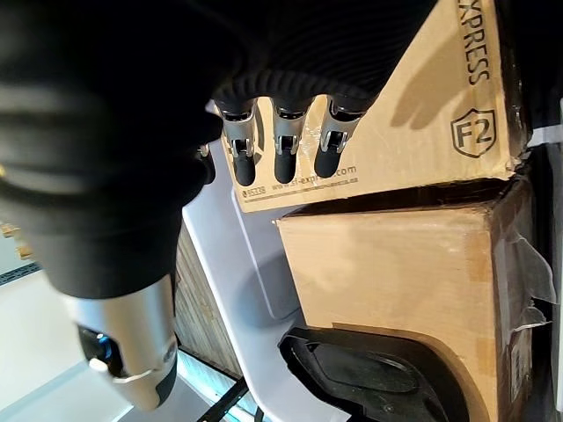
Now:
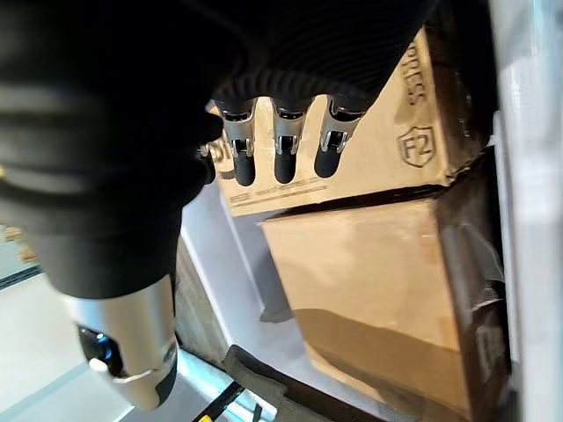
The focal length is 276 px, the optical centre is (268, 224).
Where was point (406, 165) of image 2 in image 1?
[459, 155]
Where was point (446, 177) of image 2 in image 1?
[506, 169]
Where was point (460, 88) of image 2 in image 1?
[515, 72]
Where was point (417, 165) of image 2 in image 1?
[472, 155]
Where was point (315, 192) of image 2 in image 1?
[342, 186]
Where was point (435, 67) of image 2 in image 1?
[500, 41]
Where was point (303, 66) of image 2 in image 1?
on the gripper
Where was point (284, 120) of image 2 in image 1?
on the gripper
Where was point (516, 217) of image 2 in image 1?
out of view
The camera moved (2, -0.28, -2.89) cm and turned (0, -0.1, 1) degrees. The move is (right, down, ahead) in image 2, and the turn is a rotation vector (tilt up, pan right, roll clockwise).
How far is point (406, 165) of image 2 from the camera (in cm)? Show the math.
Match in image 1: (459, 155)
Lens distortion: small
With the camera's turn undone = (459, 155) rotated by (0, 0.1, -1) degrees = (458, 152)
Disparity in x = 458 − 406 = 52 px
Pixels from centre = 458 − 268 = 190 px
Depth = (focal length × move right − pixels from centre × move ahead) / disparity = (276 × 2 − 190 × (-2.89)) / 52 = (552 − (-549.1)) / 52 = 1101.1 / 52 = 21.2 cm
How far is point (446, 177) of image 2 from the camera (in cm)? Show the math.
Match in image 1: (506, 169)
Lens distortion: small
With the camera's turn undone = (506, 169) rotated by (0, 0.1, -1) degrees = (506, 165)
Disparity in x = 506 − 446 = 60 px
Pixels from centre = 506 − 268 = 238 px
Depth = (focal length × move right − pixels from centre × move ahead) / disparity = (276 × 2 − 238 × (-2.89)) / 60 = (552 − (-687.82)) / 60 = 1239.82 / 60 = 20.7 cm
